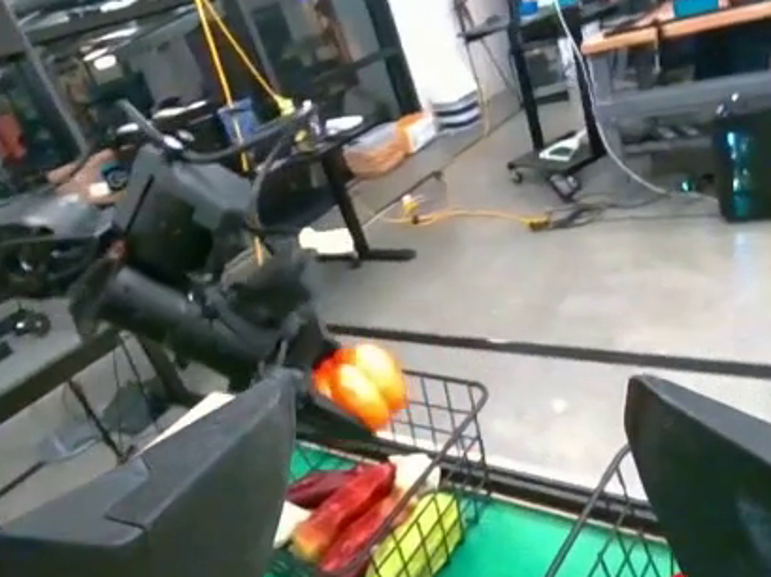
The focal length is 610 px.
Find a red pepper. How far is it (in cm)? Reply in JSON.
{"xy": [370, 485], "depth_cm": 60.8}
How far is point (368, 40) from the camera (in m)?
5.36
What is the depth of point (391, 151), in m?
5.35
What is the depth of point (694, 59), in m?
3.06
